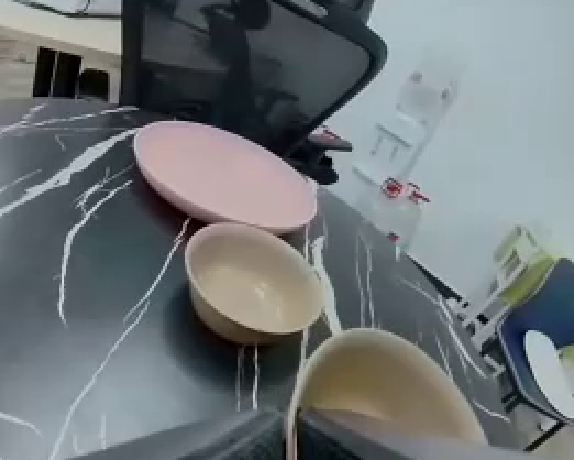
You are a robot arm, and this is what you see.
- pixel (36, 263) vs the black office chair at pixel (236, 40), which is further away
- The black office chair at pixel (236, 40)
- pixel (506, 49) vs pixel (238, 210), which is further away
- Pixel (506, 49)
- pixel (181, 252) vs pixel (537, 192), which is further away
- Pixel (537, 192)
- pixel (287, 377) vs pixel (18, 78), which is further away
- Pixel (18, 78)
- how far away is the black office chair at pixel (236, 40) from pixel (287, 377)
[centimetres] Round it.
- About 54 centimeters
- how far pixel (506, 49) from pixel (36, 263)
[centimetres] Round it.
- About 237 centimeters
